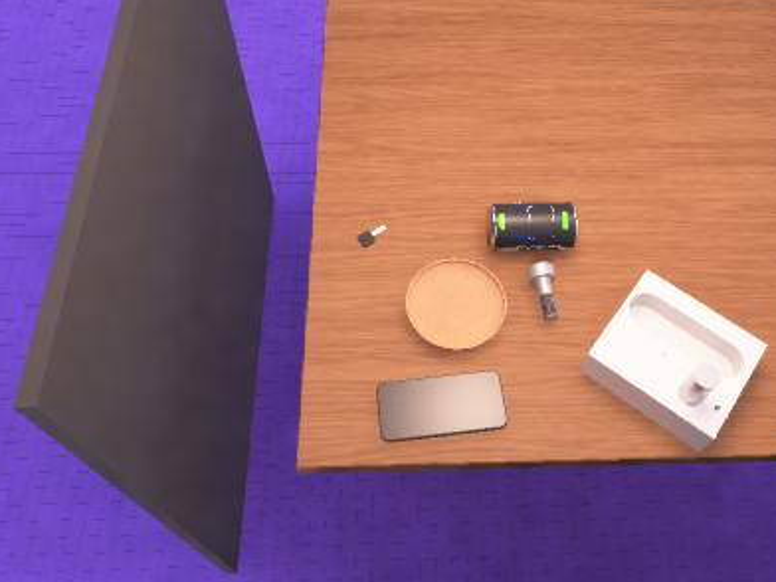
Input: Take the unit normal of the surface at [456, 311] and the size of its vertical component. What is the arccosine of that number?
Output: 0 deg
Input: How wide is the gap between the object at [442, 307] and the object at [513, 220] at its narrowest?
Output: 3 centimetres
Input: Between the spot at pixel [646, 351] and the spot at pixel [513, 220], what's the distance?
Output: 25 centimetres
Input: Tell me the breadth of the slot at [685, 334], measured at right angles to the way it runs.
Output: 5 centimetres
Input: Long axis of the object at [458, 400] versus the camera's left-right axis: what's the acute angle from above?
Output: 6 deg
